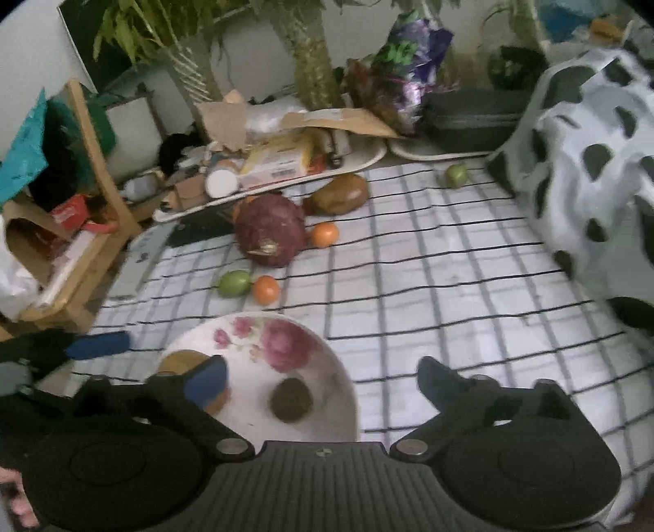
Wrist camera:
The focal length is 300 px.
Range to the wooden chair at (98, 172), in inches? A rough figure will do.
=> 27 in
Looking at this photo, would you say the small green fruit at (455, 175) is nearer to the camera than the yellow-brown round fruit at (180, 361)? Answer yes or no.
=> No
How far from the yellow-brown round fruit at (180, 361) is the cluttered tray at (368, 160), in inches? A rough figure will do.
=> 14 in
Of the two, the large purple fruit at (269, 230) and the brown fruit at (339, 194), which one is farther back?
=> The brown fruit
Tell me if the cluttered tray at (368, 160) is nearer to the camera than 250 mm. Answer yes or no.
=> No
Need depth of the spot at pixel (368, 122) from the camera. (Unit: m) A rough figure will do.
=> 0.41 m
